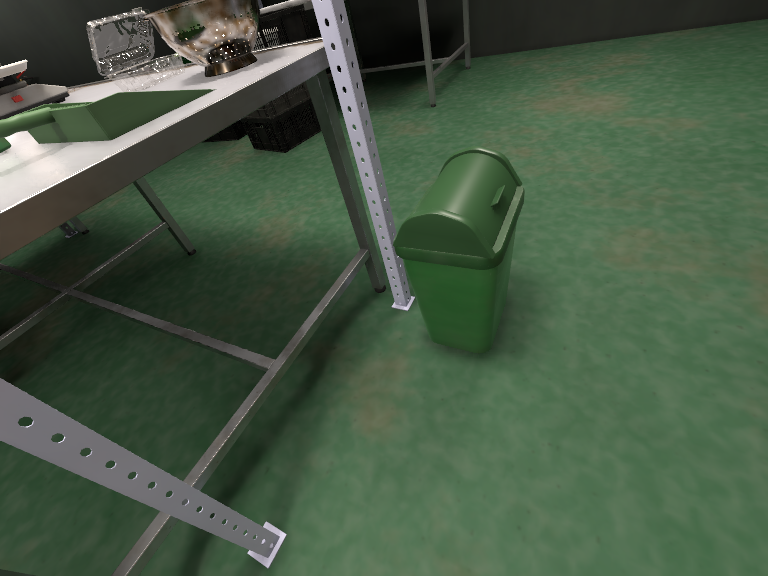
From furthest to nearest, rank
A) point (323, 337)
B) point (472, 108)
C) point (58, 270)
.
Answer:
point (472, 108) → point (58, 270) → point (323, 337)

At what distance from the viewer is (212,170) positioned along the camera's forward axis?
2.70 m

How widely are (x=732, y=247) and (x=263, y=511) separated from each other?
1.57 meters

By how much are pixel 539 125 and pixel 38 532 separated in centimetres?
267.3

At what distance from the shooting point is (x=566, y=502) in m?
0.72

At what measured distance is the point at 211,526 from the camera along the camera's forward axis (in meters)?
0.60

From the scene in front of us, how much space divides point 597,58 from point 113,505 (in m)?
3.75

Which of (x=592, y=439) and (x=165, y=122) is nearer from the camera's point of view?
(x=165, y=122)

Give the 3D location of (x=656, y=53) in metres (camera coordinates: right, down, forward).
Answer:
(1.943, -1.672, 2.483)

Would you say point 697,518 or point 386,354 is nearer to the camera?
point 697,518

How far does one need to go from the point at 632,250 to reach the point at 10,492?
2.08 metres

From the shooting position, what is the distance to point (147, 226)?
86.38 inches

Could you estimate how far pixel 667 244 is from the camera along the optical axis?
1.17 m

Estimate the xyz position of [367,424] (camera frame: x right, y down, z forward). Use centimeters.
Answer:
(-4.5, 36.9, 94.1)

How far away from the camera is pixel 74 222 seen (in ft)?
7.40

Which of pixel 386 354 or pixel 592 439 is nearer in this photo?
pixel 592 439

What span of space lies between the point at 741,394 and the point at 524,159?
134.7 cm

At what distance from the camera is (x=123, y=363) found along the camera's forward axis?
132.3cm

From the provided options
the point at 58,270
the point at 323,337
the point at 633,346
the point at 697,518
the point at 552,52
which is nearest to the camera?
the point at 697,518

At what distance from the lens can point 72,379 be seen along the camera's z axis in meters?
1.32

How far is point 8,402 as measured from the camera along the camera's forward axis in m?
0.35

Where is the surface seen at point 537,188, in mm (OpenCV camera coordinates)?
(696, -451, 1578)

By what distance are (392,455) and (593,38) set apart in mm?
3763
